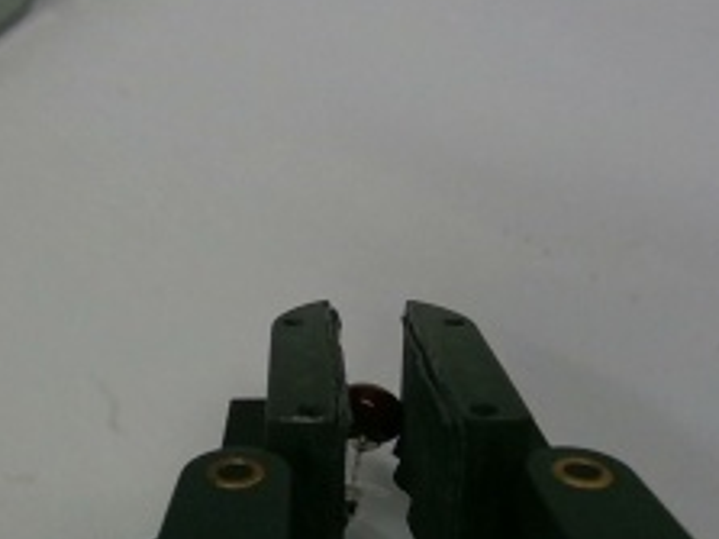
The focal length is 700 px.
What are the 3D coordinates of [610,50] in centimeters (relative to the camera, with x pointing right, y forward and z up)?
(6.3, 18.5, 5.5)

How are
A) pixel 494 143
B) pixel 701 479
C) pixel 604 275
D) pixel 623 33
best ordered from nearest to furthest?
pixel 701 479 < pixel 604 275 < pixel 494 143 < pixel 623 33

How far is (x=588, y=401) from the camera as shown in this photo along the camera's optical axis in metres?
0.13

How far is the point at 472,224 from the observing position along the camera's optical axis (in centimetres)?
15.2

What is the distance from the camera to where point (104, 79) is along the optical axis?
18.2cm

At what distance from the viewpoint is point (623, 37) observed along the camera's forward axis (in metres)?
0.19

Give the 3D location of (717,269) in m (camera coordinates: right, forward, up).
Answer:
(0.071, 0.144, 0.000)

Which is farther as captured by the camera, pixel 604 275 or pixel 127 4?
pixel 127 4

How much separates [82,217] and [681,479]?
0.427 ft

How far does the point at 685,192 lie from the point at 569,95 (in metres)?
0.04

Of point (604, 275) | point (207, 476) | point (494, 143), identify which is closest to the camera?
point (207, 476)

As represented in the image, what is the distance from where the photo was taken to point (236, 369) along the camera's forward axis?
0.431 ft

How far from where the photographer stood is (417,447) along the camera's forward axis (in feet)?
0.30

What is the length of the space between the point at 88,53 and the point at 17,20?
29mm

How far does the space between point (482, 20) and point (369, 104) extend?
43 millimetres

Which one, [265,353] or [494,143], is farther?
[494,143]

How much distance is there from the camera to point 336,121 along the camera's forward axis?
171mm

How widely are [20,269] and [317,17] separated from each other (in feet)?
0.34

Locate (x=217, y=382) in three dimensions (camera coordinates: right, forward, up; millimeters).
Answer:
(-27, 130, -21)

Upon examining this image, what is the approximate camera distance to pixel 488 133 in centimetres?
16.7

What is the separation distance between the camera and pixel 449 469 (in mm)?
77

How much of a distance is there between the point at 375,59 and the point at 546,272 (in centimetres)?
7.5

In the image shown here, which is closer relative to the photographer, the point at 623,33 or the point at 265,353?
the point at 265,353
